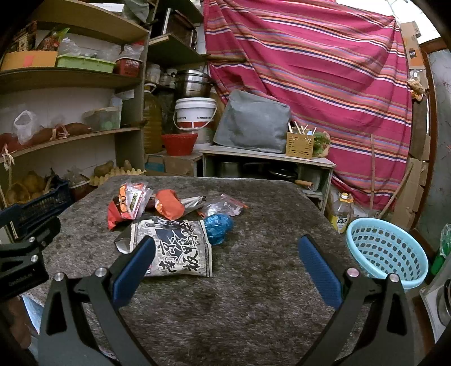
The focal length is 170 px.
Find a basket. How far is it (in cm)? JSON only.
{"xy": [179, 145], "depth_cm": 96.8}
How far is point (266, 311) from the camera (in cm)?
16.6
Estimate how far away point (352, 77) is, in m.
0.875
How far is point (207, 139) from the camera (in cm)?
119.9
